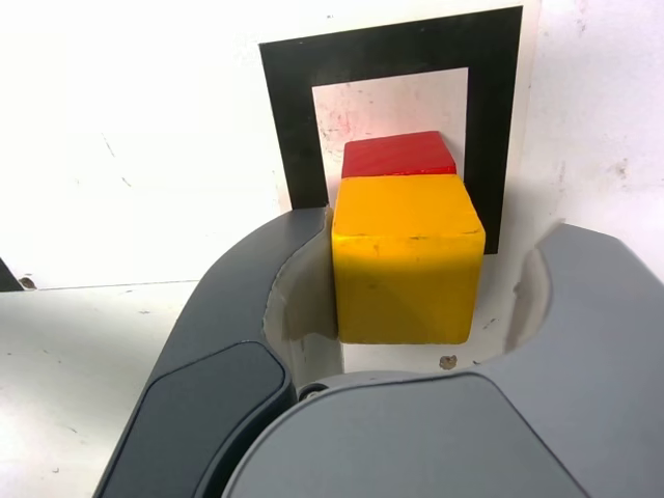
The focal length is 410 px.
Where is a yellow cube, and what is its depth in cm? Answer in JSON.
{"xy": [407, 232], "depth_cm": 10.6}
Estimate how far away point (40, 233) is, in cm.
21.2
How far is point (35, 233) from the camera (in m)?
0.212
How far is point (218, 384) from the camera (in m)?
0.068
